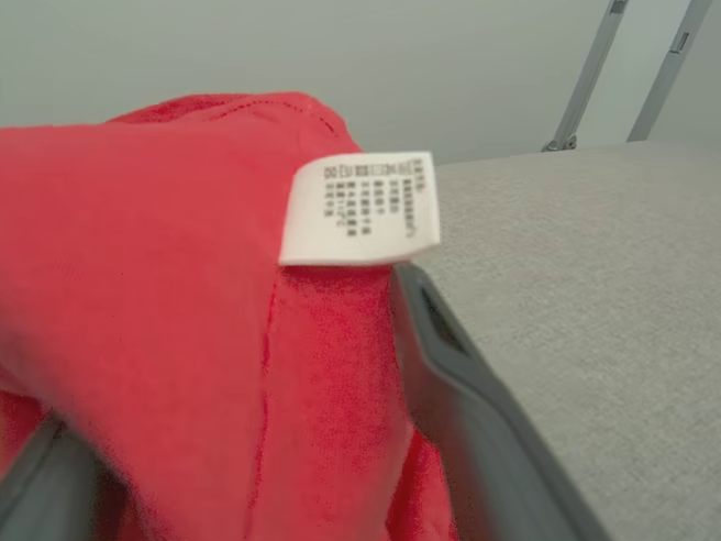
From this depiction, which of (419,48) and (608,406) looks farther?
(419,48)

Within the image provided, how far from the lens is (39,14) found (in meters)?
0.448

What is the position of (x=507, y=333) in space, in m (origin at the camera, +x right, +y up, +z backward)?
(0.069, -0.030, -0.270)

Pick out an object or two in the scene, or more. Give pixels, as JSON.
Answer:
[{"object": "small white care label", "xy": [361, 209]}]

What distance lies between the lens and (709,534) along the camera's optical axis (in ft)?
0.637

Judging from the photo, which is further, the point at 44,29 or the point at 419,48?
the point at 419,48

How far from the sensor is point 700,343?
29.4cm

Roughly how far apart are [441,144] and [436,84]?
122 millimetres

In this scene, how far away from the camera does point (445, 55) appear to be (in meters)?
0.816

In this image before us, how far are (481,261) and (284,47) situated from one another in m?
0.435

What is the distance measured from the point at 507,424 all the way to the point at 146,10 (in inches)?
22.40

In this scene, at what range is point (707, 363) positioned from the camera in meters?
0.279

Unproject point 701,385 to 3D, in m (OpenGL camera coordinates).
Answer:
(0.154, -0.052, -0.264)

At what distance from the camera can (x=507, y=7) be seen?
2.761 ft

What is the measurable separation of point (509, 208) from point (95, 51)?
418 mm

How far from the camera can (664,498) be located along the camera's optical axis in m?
0.204

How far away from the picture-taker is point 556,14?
3.085 feet

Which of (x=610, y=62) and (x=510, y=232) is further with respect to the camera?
(x=610, y=62)
